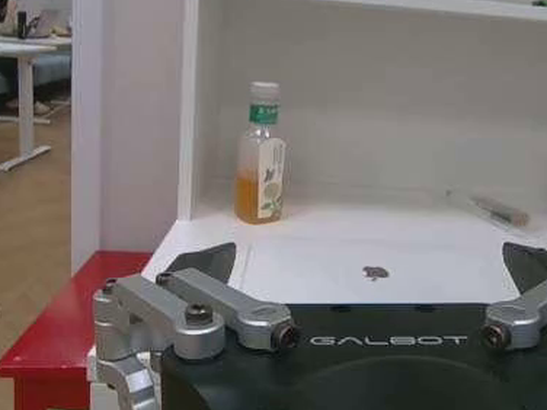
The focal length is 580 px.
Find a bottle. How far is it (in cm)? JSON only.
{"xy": [262, 151], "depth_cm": 81.3}
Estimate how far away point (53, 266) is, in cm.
225.4
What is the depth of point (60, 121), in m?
4.608
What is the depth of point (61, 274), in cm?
218.8
